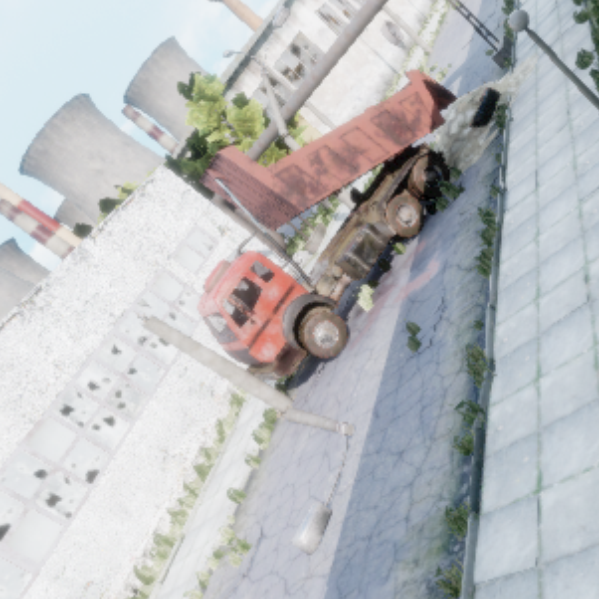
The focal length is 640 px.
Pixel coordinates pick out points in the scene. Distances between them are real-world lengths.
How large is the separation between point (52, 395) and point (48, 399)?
0.60 ft

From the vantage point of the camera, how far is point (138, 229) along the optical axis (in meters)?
26.8

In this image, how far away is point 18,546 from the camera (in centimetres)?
2657

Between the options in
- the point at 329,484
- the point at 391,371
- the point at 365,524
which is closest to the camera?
the point at 365,524

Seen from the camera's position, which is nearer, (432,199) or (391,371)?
(391,371)

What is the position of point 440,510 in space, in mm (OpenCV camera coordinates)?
(1911, 2806, 8300)

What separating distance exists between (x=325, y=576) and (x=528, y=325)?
5401 mm

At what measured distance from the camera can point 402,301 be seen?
16132 mm

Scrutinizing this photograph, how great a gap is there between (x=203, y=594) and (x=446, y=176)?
1316 cm

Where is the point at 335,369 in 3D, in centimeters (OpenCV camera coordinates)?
(104, 187, 1717)

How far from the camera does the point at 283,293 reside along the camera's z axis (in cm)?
1713

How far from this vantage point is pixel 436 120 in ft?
62.1

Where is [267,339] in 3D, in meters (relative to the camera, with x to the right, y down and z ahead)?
(-0.75, 1.04, 16.90)

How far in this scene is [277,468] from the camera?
16.0 metres

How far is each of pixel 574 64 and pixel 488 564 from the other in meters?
14.4

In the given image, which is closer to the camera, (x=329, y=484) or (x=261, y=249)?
(x=329, y=484)

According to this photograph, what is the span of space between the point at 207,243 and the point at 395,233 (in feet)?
67.1

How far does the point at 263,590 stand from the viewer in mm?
12265

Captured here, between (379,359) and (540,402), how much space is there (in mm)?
6451

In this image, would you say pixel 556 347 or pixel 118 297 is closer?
pixel 556 347

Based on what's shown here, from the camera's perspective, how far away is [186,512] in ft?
66.1

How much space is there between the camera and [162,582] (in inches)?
692

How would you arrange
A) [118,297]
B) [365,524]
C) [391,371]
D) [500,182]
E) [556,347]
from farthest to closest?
[118,297]
[500,182]
[391,371]
[365,524]
[556,347]
